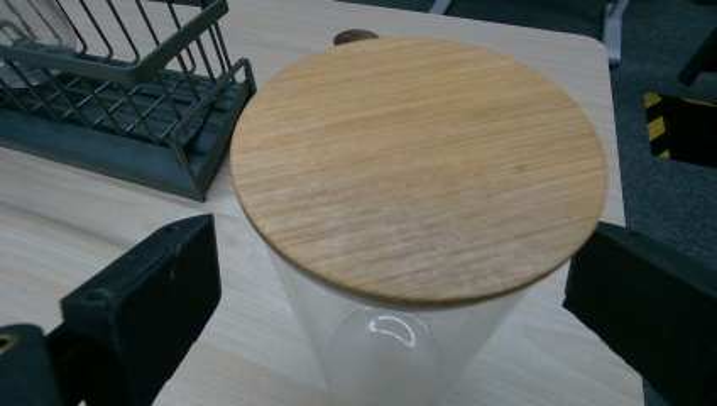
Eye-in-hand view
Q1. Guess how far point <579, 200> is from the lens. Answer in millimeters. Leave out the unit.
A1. 64

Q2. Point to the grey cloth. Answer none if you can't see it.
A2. none

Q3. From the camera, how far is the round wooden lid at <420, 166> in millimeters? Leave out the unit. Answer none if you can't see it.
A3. 69

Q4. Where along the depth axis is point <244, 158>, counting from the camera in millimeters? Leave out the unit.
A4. 71

